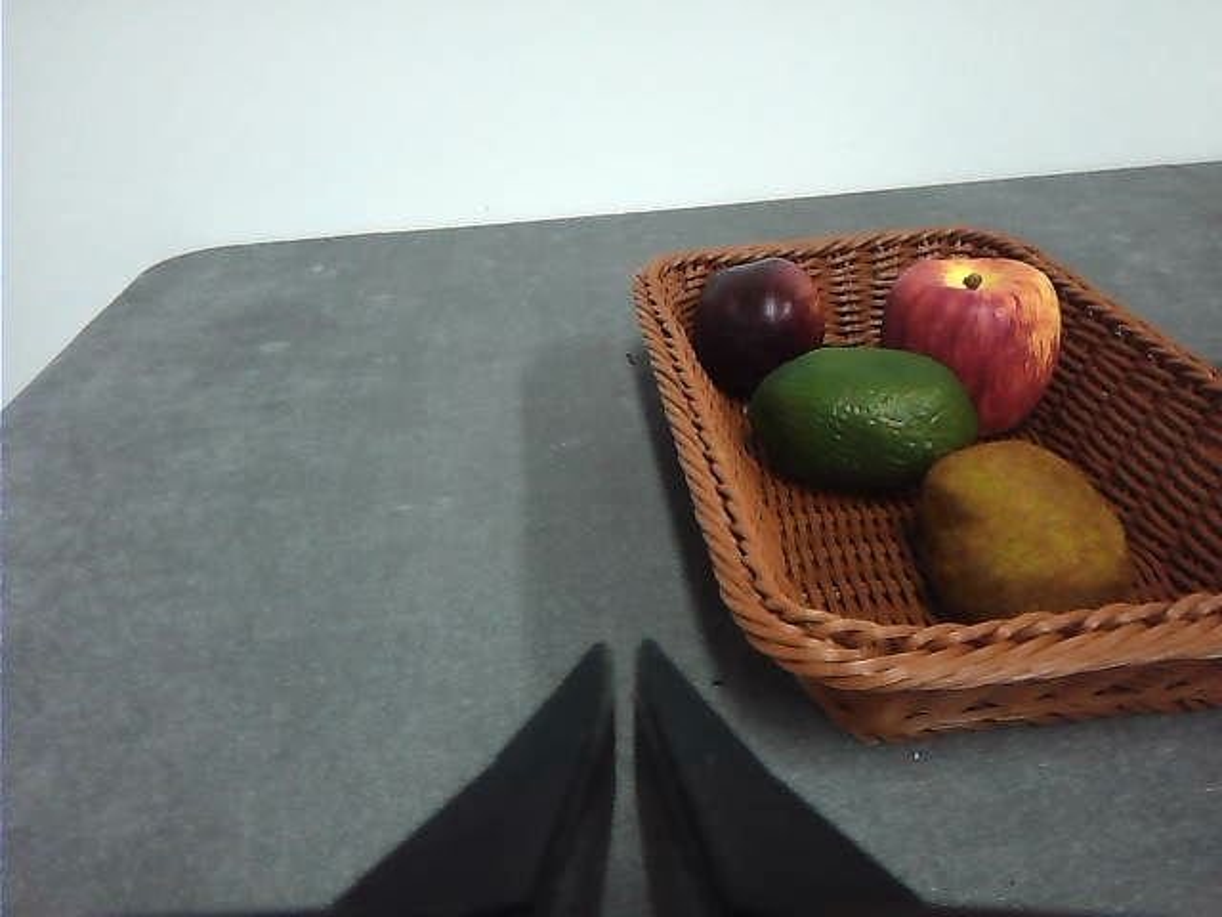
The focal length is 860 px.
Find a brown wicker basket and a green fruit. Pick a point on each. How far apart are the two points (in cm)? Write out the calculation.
Brown wicker basket: pixel (816, 572), depth ≈ 30.5 cm
Green fruit: pixel (863, 419), depth ≈ 31.5 cm
Difference in the image plane ≈ 5.8 cm
Depth difference = 31.5 - 30.5 = 1.0 cm
Total distance = √(difference in the image plane² + depth difference²) = √(5.8² + 1.0²) = 5.9 cm
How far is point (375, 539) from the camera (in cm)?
35.0
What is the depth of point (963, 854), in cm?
22.5
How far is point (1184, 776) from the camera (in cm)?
24.2
